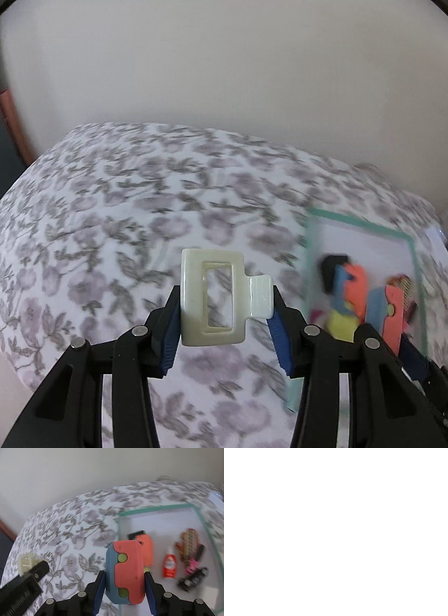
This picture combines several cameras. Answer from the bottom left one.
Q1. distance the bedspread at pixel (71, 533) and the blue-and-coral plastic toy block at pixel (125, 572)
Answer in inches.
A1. roughly 12.6 inches

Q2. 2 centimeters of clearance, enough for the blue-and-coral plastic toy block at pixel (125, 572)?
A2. no

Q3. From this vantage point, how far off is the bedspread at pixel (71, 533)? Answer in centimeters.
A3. roughly 35.8 centimeters

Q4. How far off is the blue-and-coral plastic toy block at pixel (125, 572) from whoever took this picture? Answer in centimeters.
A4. roughly 10.6 centimeters

